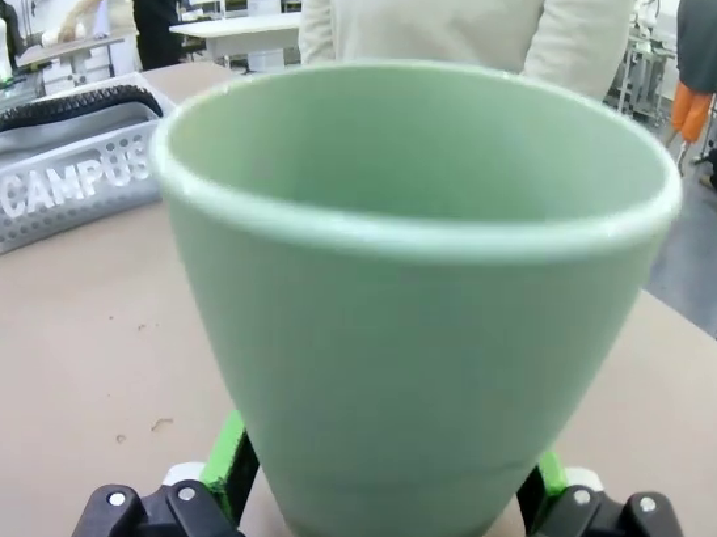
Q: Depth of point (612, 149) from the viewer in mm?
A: 74
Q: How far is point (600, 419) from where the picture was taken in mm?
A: 194
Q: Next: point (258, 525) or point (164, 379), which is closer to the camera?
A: point (258, 525)
